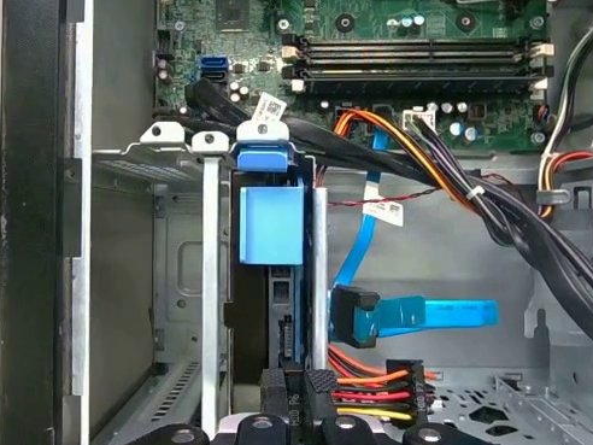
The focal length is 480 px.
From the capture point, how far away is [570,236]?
25.8 cm

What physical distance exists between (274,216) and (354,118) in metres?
0.13

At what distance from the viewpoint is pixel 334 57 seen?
291 millimetres

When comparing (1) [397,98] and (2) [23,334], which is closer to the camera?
(2) [23,334]

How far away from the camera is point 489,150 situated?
30.6 cm

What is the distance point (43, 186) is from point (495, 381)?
0.28 metres

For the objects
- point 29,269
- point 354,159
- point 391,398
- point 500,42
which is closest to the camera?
point 29,269

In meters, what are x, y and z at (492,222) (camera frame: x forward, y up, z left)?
(0.244, 0.000, -0.097)

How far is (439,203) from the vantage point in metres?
0.32

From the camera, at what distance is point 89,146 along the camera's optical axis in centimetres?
15.0

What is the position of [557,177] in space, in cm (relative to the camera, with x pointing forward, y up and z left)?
(28.3, 2.6, -14.9)

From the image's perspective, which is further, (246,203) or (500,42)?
(500,42)

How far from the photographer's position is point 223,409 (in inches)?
6.58

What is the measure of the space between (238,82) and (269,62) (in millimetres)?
24

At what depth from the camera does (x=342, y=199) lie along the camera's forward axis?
316mm

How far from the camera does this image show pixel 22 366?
0.14 meters

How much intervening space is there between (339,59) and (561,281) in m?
0.17

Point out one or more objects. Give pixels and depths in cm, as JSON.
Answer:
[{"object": "disk", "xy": [275, 228], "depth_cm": 16.0}]
